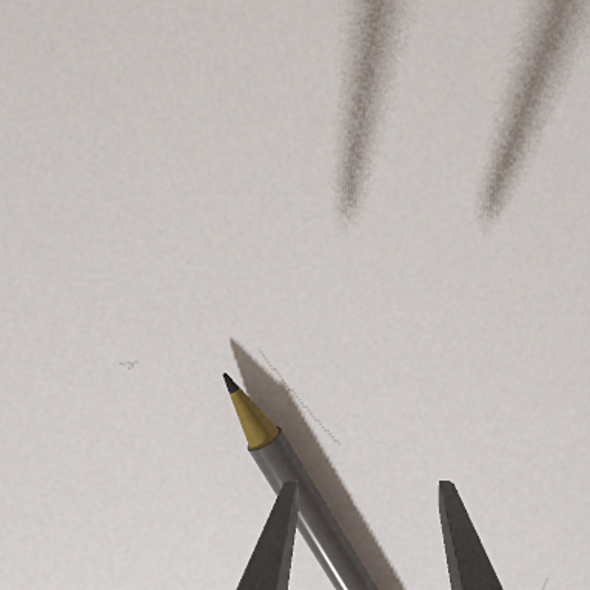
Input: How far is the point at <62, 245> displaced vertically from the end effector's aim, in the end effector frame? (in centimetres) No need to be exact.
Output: 3 centimetres up
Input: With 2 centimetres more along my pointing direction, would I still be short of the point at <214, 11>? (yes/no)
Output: Yes
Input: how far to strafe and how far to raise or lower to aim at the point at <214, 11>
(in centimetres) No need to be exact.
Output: 3 centimetres to the left, 8 centimetres up
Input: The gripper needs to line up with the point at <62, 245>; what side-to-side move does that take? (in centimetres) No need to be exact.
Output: 6 centimetres to the left
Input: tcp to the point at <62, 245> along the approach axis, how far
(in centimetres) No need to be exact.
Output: 3 centimetres
